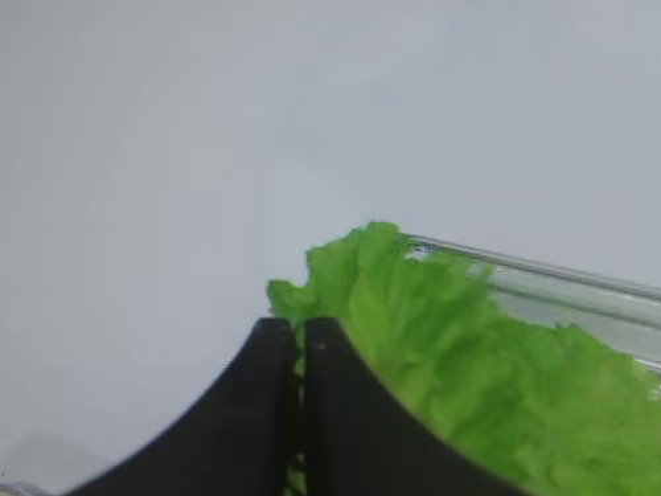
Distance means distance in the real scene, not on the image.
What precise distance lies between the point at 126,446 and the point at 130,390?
2.4 centimetres

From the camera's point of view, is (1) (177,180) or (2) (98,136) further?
(2) (98,136)

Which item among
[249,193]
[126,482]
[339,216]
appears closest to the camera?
[126,482]

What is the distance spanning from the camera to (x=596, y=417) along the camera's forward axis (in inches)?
7.53

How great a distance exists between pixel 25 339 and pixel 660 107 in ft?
1.021

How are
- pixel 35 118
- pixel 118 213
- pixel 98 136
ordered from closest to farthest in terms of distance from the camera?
pixel 118 213
pixel 98 136
pixel 35 118

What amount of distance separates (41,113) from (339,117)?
0.205 m

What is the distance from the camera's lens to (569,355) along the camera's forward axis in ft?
0.654

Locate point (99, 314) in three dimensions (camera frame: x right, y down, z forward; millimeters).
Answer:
(-116, 33, 320)

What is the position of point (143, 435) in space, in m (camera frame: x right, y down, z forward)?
(-0.083, 0.083, 0.287)

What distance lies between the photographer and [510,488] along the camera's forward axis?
2.57 inches

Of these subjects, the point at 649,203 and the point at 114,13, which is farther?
the point at 114,13

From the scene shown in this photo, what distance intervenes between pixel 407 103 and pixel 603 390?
15.2 cm

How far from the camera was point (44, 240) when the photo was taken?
0.354 metres

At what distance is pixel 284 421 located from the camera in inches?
3.96

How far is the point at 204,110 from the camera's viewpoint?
0.340 m

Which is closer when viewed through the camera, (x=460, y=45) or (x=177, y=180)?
(x=460, y=45)

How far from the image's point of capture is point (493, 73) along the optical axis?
28.0 cm

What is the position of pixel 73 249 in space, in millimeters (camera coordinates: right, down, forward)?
(-138, 1, 342)

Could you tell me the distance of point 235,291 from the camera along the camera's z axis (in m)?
0.294

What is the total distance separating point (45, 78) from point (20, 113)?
27mm

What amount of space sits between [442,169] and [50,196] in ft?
0.741

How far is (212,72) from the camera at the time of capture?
347 millimetres
